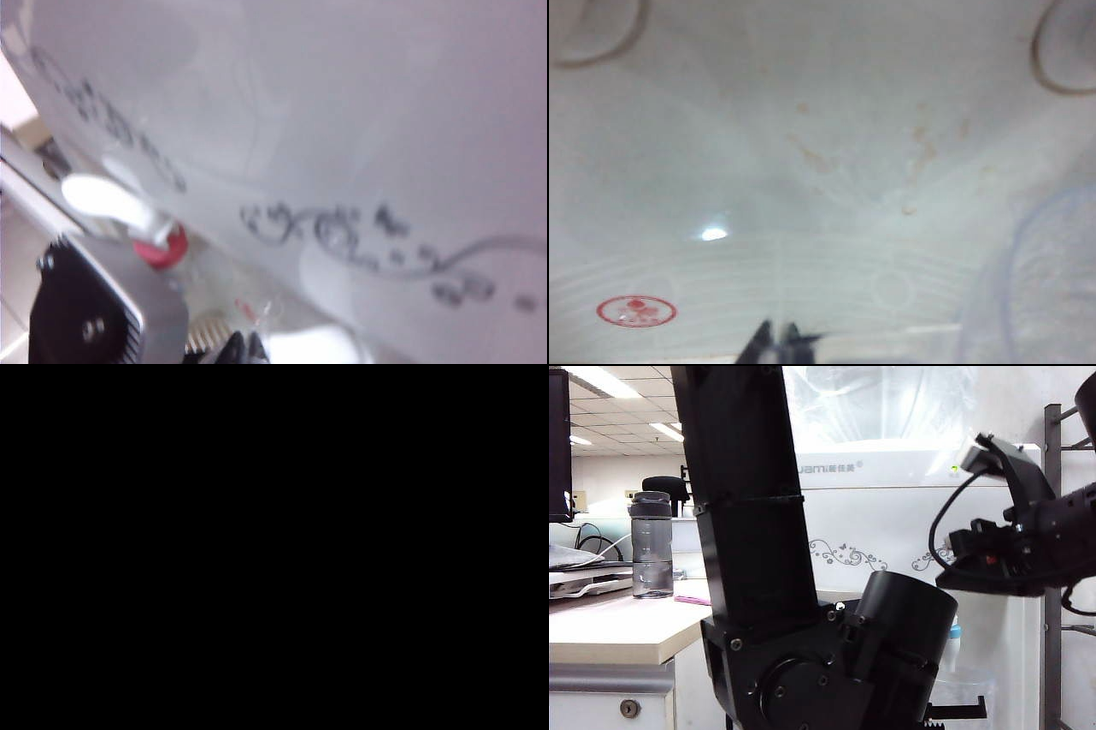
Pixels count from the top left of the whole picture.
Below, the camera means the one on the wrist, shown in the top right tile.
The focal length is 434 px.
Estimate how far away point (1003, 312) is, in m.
0.18
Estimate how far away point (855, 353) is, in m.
0.20
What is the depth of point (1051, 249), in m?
0.14
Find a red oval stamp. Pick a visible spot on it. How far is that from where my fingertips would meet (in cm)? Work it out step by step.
Where the fingertips would meet: pixel (774, 332), depth ≈ 9.5 cm
Red oval stamp: pixel (635, 311), depth ≈ 15.5 cm
Ahead = object depth - fingertip depth = 15.5 - 9.5 = 6.0 cm
Right of the fingertips ≈ -5.5 cm
Down from the fingertips ≈ 1.6 cm
Straight-line distance = √(ahead² + right² + down²) = √(6.0² + (-5.5)² + 1.6²) = 8.3 cm
